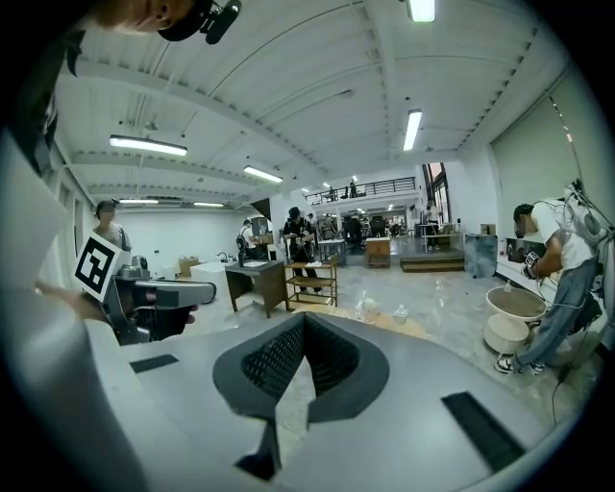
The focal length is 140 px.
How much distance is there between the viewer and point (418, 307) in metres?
1.526

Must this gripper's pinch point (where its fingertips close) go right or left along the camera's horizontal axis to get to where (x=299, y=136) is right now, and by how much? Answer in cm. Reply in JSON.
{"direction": "left", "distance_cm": 13.9}

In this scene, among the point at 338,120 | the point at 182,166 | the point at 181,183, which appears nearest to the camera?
the point at 338,120

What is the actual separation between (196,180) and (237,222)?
9.280 ft

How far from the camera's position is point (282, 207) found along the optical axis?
479.5 centimetres

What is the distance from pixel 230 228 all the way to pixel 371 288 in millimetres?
5595

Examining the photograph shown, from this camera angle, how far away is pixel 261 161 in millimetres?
2980

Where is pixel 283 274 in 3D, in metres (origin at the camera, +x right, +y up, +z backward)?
(-0.319, -0.433, -1.928)

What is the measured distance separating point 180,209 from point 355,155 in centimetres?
578.9

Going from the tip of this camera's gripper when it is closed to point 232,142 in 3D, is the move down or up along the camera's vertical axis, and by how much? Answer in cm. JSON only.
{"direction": "up", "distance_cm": 181.6}

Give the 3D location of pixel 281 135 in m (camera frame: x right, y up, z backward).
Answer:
(-0.453, 1.849, -2.146)

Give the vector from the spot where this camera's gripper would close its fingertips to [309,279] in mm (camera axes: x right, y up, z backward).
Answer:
(41, -461, -1884)

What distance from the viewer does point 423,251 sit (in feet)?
10.947

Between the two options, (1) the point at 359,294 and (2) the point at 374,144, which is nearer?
(1) the point at 359,294

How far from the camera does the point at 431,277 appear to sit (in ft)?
7.541

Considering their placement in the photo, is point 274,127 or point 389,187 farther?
point 389,187

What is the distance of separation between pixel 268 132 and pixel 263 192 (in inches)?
127.37

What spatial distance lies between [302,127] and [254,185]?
2338 millimetres

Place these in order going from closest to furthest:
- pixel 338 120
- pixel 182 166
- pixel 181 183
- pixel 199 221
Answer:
pixel 338 120, pixel 182 166, pixel 181 183, pixel 199 221

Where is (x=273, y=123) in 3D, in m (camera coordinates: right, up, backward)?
(-0.520, 1.820, -1.826)

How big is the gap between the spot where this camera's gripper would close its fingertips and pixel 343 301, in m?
2.241

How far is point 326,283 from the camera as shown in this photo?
1744mm

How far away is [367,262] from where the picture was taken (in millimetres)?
3606

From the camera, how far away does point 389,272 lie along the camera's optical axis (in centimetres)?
298.4

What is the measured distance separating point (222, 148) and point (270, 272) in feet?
8.035

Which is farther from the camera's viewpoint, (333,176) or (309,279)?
(333,176)

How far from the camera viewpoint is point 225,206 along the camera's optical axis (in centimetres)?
531.4
